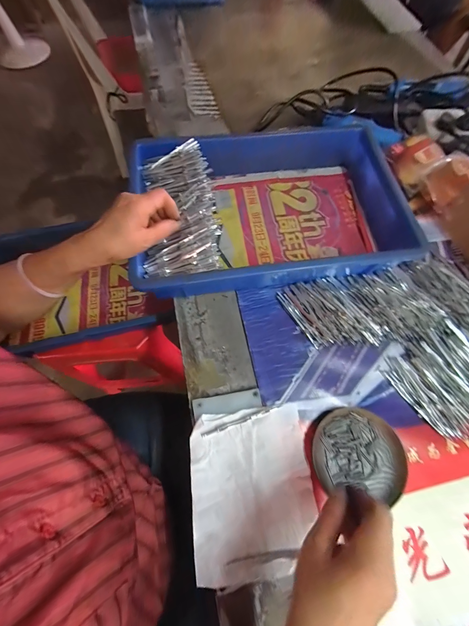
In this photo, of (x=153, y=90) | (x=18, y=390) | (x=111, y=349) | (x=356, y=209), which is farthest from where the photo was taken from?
(x=153, y=90)

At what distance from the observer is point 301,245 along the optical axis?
43.9cm

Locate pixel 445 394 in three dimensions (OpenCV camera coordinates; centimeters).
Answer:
(29.2, 11.3, 33.8)

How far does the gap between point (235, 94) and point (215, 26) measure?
1.363 feet

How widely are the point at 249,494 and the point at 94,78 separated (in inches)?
60.33

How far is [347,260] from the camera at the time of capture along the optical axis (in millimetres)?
348

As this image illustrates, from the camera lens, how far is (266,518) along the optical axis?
29.0cm

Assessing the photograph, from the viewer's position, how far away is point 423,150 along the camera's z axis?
17.99 inches

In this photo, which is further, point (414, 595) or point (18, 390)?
point (414, 595)

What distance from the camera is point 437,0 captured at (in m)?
1.012

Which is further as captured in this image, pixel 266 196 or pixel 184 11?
pixel 184 11

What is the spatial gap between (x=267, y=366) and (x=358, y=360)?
0.141m

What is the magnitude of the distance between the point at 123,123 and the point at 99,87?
138 millimetres

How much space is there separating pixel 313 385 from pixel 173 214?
1.024ft

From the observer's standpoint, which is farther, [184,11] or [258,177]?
[184,11]

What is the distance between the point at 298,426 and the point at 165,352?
39.7 centimetres

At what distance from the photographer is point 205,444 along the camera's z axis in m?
0.315

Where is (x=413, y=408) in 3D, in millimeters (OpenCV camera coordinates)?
(254, 136, 346)

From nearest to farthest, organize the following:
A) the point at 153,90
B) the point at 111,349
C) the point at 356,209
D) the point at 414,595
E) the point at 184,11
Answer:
the point at 414,595 → the point at 356,209 → the point at 111,349 → the point at 153,90 → the point at 184,11

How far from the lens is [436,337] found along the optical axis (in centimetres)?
36.7

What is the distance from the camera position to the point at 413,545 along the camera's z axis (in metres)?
0.293

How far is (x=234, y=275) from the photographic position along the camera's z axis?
337 mm

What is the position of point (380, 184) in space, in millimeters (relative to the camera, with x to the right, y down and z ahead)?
(278, -245, 464)
